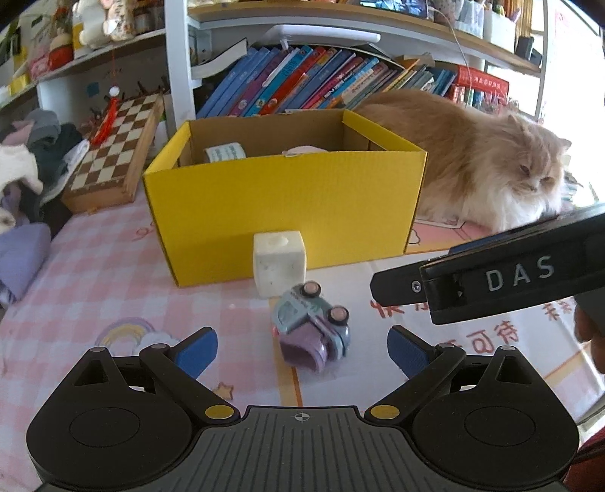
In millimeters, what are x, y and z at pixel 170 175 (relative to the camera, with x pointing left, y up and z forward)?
(98, 63, 185)

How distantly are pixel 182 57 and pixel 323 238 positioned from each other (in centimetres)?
45.5

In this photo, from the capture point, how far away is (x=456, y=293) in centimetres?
7.8

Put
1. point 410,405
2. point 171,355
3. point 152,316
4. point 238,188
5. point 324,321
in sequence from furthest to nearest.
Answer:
point 152,316
point 238,188
point 324,321
point 171,355
point 410,405

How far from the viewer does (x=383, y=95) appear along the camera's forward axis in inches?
15.62

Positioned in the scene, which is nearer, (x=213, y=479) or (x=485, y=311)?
(x=213, y=479)

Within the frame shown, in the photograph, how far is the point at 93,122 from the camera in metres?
0.541

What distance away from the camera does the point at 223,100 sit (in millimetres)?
535

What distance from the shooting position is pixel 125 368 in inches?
3.06

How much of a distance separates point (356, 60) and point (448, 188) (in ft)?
1.288

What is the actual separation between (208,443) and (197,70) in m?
0.608

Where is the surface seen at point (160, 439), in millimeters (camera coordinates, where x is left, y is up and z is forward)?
(31, -39, 46)

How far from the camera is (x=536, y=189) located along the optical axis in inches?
11.45

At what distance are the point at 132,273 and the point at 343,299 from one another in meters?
0.224

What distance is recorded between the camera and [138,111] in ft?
1.450

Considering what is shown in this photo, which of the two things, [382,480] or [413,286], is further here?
[413,286]

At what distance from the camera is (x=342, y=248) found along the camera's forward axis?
267 millimetres

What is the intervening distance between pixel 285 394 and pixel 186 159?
11.41 inches

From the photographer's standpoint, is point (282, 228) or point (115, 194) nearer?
point (282, 228)

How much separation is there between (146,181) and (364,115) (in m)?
0.318

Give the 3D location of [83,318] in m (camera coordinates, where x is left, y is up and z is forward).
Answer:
(0.223, -0.058, 0.217)

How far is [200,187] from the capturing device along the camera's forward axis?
0.197 metres

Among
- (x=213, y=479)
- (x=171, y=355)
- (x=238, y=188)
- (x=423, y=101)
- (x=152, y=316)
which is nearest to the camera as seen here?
(x=213, y=479)
